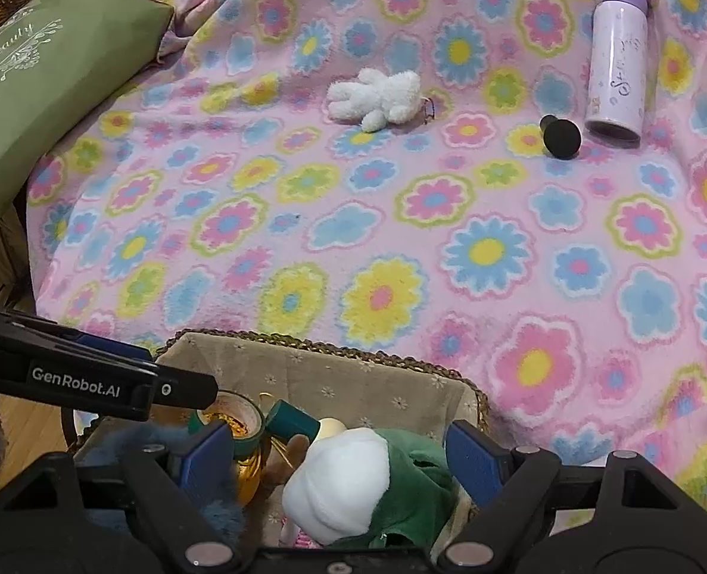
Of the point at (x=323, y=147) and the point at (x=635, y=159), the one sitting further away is the point at (x=323, y=147).
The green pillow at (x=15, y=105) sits 418 millimetres from the camera.
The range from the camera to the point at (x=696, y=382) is 207 millimetres.
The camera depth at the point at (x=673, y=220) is 293 millimetres.
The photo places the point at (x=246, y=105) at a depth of 545 millimetres.
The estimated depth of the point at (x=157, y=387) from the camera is 163 millimetres.
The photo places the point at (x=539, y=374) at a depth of 244 millimetres.
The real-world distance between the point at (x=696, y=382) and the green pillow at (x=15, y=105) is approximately 740 millimetres.
